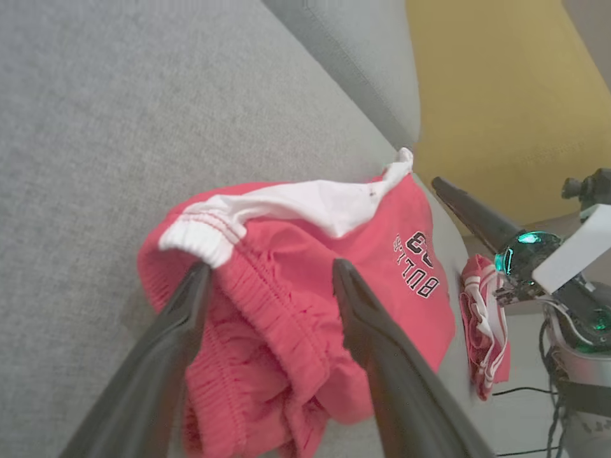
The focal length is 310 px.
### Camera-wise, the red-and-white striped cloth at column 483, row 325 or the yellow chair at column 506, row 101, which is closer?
red-and-white striped cloth

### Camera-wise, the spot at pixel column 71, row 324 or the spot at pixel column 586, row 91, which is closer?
spot at pixel column 71, row 324

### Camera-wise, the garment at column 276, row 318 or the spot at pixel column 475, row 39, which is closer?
garment at column 276, row 318

